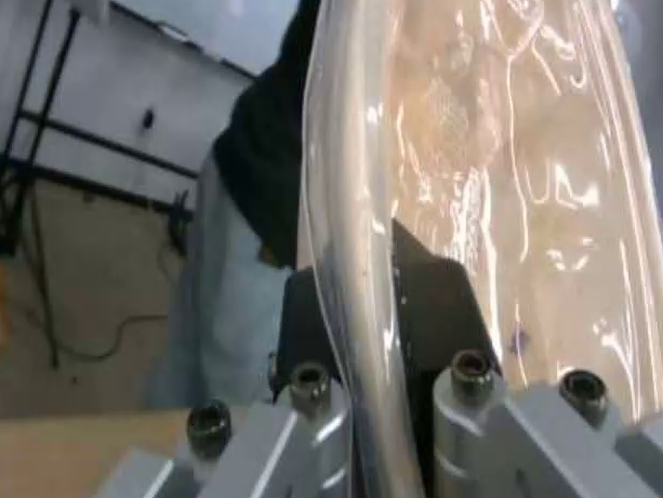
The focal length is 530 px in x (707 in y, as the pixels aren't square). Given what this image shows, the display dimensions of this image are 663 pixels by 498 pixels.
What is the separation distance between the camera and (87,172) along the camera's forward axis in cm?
261.9

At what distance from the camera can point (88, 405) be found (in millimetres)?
1731

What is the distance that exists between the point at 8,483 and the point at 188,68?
235.7 cm

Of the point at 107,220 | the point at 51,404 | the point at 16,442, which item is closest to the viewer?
the point at 16,442

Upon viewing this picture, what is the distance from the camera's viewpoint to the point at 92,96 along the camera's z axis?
248.3 cm

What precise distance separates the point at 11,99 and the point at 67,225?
1.583ft

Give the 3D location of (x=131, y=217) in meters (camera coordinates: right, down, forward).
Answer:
(-1.067, -0.128, 2.789)

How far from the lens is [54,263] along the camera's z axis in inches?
83.55

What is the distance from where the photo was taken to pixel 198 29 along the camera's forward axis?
2.42 meters

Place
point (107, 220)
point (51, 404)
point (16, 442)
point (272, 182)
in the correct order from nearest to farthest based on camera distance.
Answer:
point (16, 442) < point (272, 182) < point (51, 404) < point (107, 220)

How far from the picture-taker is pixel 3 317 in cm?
176.5

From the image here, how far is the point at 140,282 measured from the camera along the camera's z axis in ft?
7.87

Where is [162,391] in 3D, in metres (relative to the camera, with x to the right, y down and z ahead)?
(-0.359, 0.226, 1.126)

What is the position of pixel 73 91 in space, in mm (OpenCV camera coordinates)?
(-1215, -555, 2427)

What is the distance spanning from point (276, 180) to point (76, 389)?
1.17 m

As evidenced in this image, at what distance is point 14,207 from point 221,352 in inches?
55.17

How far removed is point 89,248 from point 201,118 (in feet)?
2.66

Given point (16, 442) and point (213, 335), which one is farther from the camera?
point (213, 335)

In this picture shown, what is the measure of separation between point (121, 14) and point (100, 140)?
50.1 cm

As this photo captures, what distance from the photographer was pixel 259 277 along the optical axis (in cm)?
96.7

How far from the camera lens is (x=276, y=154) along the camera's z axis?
957mm

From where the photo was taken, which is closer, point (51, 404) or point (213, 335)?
point (213, 335)
